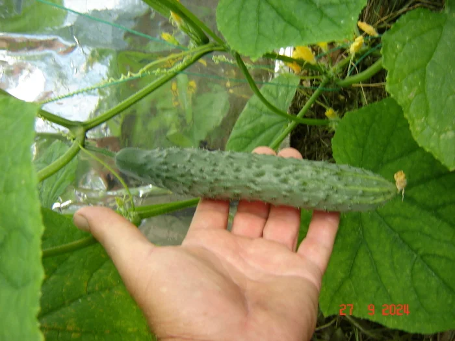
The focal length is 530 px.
Q: How big is the cucumber along its longest side, in centimetres? Reply in plain English.
A: Around 19.5 cm long.
